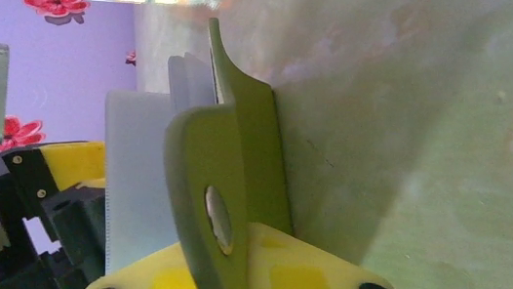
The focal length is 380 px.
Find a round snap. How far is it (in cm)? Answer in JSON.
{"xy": [216, 220], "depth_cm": 6.8}
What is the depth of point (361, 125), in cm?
11.3
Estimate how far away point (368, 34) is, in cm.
11.0
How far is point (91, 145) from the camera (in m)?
0.250
